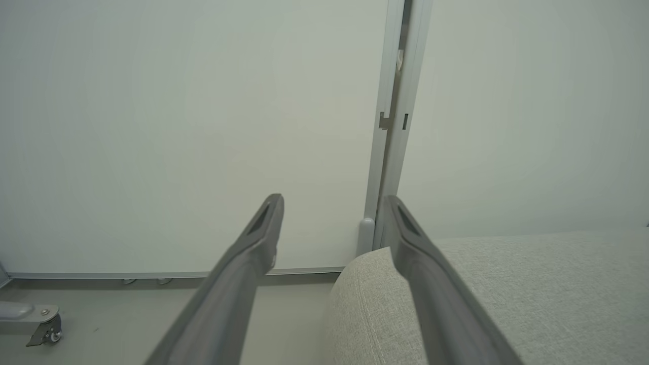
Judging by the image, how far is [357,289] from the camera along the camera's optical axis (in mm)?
323

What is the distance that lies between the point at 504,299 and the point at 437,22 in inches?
20.18

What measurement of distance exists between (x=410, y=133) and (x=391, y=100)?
0.088 meters

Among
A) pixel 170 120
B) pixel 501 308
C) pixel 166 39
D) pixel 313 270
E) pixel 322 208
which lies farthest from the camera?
pixel 313 270

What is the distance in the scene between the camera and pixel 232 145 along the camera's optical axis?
1.809ft

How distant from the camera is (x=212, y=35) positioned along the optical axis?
17.97 inches

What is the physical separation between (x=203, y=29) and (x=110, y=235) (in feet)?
1.785

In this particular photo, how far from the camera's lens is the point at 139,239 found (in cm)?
62.8

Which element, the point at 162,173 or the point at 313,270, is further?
the point at 313,270

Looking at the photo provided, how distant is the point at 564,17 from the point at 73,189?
3.805ft

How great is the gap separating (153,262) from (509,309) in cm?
77.4

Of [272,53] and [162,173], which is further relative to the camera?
[162,173]

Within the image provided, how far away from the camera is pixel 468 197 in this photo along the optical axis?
65.9 centimetres

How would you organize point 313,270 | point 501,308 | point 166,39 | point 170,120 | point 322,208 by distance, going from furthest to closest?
point 313,270 → point 322,208 → point 170,120 → point 166,39 → point 501,308

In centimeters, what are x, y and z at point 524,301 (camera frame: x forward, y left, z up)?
(25.5, -21.5, -10.6)

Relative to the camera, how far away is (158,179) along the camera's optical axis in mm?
568

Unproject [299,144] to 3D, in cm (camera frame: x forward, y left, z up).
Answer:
(56.3, 5.5, 13.2)

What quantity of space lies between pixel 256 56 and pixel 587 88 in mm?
769

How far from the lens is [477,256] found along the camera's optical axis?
33.2 cm

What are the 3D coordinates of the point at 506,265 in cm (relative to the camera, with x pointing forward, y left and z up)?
(31.2, -23.6, -8.2)

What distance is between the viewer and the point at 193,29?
0.448m

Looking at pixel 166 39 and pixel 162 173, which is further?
pixel 162 173

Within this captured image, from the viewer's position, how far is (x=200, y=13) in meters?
0.438
